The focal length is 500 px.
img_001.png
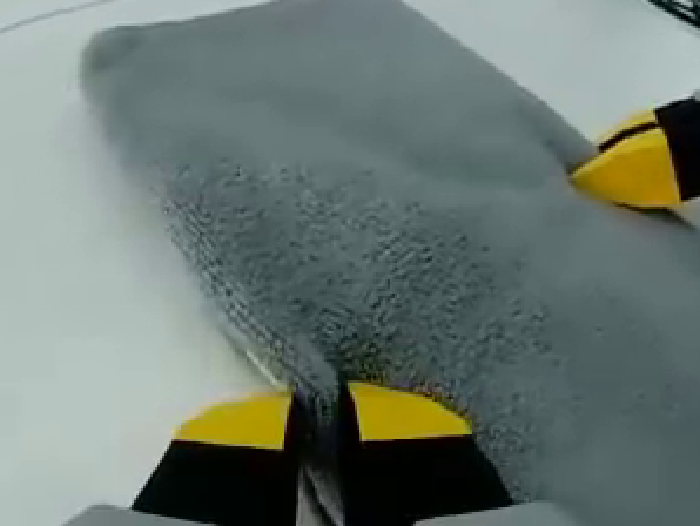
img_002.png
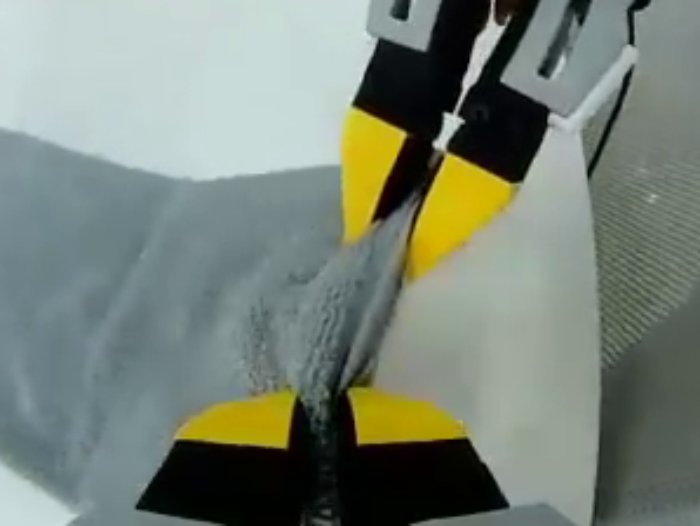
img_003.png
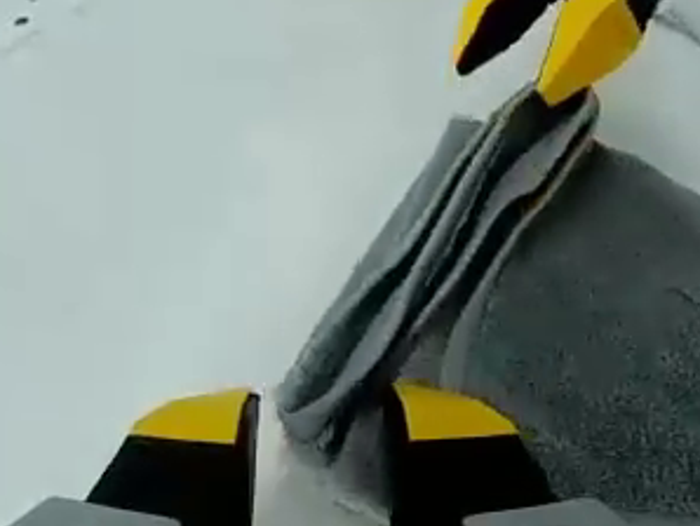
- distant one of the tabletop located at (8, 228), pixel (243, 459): The tabletop located at (8, 228)
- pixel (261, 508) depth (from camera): 14.1cm
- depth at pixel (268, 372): 16.8cm
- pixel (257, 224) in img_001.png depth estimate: 13.8cm
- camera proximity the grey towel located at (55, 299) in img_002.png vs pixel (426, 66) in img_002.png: Pixel (426, 66) in img_002.png
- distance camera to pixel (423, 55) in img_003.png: 29.6cm
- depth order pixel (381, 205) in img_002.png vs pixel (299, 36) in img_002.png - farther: Pixel (299, 36) in img_002.png
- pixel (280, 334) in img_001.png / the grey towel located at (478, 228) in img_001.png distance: 6.5cm
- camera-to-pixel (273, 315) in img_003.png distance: 18.0cm
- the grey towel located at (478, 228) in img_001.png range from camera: 14.5cm
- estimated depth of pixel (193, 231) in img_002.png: 26.0cm
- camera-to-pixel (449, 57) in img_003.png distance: 30.0cm
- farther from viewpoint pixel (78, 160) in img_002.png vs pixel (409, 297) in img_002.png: Pixel (78, 160) in img_002.png
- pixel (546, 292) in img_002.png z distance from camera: 25.5cm
